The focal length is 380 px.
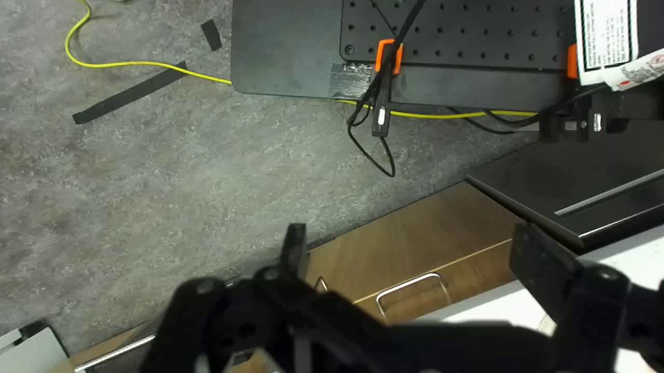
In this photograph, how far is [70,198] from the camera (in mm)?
1660

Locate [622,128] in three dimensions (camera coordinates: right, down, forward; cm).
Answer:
(48.4, -9.9, 63.7)

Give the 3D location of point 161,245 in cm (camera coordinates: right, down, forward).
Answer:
(-73.6, 24.8, 163.0)

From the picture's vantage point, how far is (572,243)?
505 millimetres

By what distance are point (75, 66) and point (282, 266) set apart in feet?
6.05

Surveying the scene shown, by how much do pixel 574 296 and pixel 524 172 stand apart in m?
0.92

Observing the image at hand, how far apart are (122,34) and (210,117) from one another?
1.574ft

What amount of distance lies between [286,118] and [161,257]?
0.82 meters

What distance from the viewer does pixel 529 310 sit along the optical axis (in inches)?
17.97

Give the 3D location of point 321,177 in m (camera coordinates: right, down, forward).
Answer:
(-0.046, -0.038, 1.451)

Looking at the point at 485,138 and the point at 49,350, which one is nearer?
the point at 485,138

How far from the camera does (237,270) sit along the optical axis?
5.171 ft

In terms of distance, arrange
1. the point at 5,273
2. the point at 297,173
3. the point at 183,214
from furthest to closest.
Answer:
the point at 5,273, the point at 183,214, the point at 297,173

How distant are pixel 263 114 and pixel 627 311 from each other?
1.44m

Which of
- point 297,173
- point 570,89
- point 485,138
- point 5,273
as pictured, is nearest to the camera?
point 570,89

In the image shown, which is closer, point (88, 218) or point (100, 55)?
point (100, 55)

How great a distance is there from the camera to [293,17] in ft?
1.53

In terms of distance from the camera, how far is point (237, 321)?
0.368 ft

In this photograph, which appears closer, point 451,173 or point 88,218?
point 451,173

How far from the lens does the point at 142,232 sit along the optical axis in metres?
1.64

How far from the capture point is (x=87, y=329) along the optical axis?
5.823ft

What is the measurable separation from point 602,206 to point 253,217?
121.9 centimetres

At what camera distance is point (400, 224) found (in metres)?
1.09
